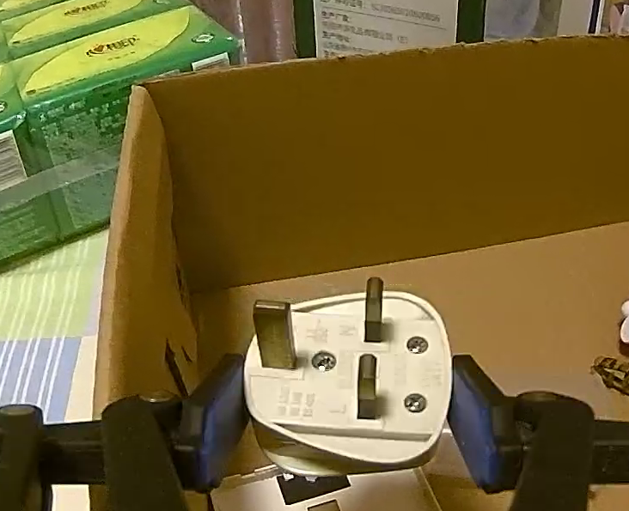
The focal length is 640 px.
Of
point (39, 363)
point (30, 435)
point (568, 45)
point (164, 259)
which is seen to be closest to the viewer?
point (30, 435)

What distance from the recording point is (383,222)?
0.33m

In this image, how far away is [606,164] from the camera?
1.083 feet

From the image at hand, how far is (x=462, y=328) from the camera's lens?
12.51 inches

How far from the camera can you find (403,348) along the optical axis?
0.494 feet

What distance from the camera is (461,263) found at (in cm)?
35.0

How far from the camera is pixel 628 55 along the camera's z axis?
282 mm

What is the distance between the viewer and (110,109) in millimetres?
338

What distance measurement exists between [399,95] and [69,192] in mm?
199

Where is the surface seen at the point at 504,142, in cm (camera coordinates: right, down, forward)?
(9.5, -5.6, 30.7)

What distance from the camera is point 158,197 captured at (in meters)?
0.24

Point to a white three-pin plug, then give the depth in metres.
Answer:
[346,380], 0.146 metres

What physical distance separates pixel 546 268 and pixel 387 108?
0.14 metres

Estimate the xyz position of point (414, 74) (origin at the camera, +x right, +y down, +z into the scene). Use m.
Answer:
(0.044, -0.080, 0.273)

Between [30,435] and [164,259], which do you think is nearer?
[30,435]

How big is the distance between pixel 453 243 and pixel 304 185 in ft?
0.32

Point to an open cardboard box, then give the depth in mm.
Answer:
[436,129], 294 mm

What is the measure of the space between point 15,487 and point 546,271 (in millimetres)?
316

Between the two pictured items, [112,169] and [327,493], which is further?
[112,169]
